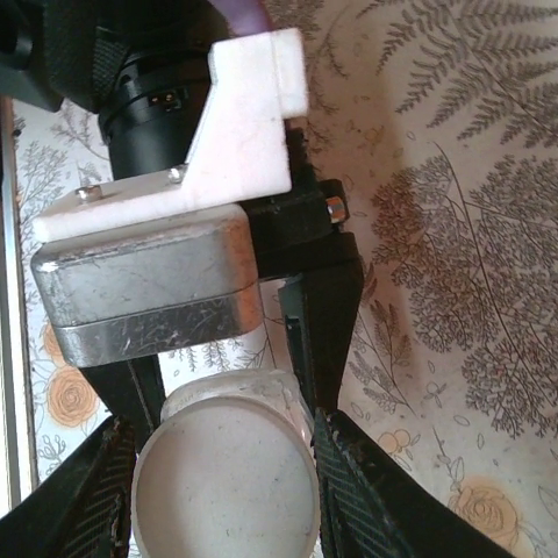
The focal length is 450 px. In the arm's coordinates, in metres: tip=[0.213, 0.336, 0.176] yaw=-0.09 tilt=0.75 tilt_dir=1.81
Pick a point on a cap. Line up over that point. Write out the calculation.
Cap: at (223, 494)
Where the gripper would land: (222, 434)
Gap right in the picture ~ 0.001 m
Gap up in the picture ~ -0.011 m
Picture right, in the arm's axes = (cos(yaw), sin(yaw)) = (cos(-0.09), sin(-0.09)) = (0.996, -0.090)
Picture up, in the arm's axes = (-sin(yaw), cos(yaw)) = (0.090, 0.996)
Move = gap right * picture right + gap up * picture up = 0.001 * (0.996, -0.090) + (-0.011) * (0.090, 0.996) = (0.000, -0.011) m
Target = tip + move = (0.213, 0.336) + (0.000, -0.011) = (0.213, 0.325) m
Length of the move = sqrt(0.000**2 + (-0.011)**2) = 0.011 m
Lined up to begin with (within 0.02 m)? 0.011 < 0.02, so yes
